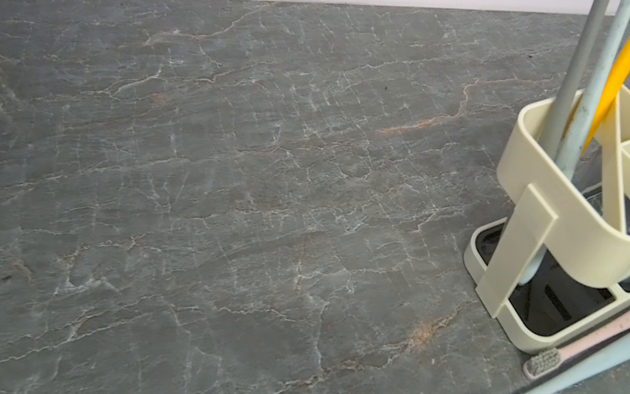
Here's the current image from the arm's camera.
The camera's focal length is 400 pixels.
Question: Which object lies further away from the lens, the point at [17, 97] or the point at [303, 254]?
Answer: the point at [17, 97]

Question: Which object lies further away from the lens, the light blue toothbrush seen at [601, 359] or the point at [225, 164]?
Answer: the point at [225, 164]

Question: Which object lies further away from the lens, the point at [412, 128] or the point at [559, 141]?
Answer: the point at [412, 128]

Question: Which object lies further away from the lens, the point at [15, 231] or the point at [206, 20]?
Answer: the point at [206, 20]

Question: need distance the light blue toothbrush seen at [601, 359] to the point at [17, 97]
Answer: around 0.465m

